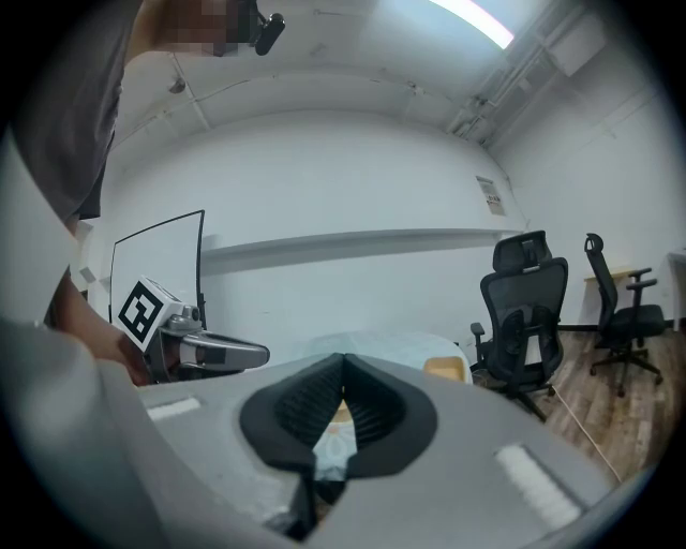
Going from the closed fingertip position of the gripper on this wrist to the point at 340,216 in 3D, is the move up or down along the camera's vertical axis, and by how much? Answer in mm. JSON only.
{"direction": "up", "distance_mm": 499}

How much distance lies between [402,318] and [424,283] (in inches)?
15.42

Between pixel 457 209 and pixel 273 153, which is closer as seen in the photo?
pixel 273 153

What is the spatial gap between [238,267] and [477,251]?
2.451m

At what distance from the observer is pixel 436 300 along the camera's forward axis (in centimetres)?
137.7

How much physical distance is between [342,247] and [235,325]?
1.067 m

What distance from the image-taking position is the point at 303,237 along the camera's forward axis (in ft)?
3.804

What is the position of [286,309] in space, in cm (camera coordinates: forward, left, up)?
(117.9, 43.2, -26.8)

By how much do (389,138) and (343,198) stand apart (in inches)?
42.18

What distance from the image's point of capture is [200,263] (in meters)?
1.118

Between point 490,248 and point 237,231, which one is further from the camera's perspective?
point 490,248

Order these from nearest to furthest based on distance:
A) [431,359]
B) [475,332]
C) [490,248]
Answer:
[431,359], [475,332], [490,248]

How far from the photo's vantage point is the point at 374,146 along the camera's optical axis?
4.596ft

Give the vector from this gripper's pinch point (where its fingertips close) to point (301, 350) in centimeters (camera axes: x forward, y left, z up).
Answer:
(79.9, 24.4, -40.4)

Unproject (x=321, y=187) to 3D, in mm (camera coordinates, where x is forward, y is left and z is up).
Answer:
(1222, 184, 712)

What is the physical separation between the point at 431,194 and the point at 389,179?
0.453 m

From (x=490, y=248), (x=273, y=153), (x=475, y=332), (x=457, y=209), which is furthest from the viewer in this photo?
(x=490, y=248)

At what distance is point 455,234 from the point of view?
1527mm

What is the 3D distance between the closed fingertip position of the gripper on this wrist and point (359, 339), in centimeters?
95.9

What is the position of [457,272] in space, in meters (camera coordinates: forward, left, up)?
(1.466, -1.167, 0.014)

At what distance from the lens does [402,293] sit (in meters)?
1.336

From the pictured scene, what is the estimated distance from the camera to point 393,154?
1417mm

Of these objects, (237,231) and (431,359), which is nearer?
(431,359)

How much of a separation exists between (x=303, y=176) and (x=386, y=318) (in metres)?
1.375

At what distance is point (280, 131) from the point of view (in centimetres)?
128.7

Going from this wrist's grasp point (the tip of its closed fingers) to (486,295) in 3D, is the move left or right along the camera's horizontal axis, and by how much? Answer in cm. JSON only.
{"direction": "right", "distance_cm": 77.7}

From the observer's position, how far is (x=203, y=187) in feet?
3.539
